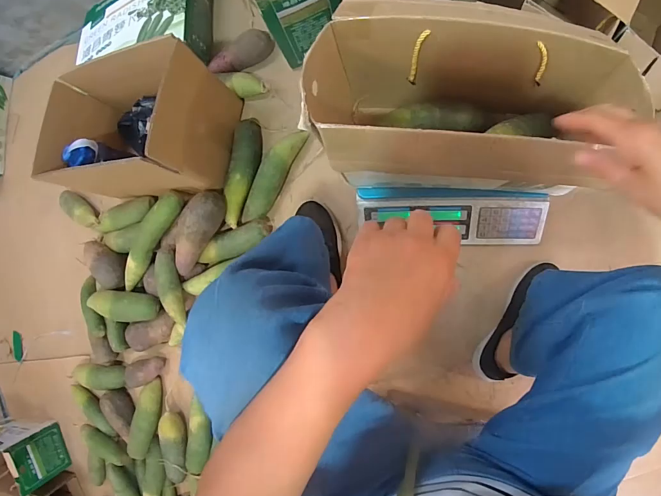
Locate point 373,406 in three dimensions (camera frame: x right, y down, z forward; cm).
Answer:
(3.8, 15.5, 36.5)

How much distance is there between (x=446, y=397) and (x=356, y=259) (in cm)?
54.9

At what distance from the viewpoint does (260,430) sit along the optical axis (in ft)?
0.796

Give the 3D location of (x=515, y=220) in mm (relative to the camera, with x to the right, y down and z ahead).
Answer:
(314, -52, 625)

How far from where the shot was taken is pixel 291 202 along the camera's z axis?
0.777 meters

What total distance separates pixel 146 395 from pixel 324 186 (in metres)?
0.596

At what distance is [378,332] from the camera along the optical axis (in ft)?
0.756

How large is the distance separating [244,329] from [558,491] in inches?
14.29

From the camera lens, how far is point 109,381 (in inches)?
30.15

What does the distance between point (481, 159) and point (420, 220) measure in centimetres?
14.8

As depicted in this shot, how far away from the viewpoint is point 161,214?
72.7 cm

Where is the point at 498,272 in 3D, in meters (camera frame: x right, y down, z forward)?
(0.304, 0.043, 0.672)

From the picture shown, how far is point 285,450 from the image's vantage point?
0.235 m

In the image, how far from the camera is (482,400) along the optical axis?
68.6 cm

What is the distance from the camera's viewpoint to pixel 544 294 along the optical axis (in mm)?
476

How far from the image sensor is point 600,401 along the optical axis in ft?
0.905
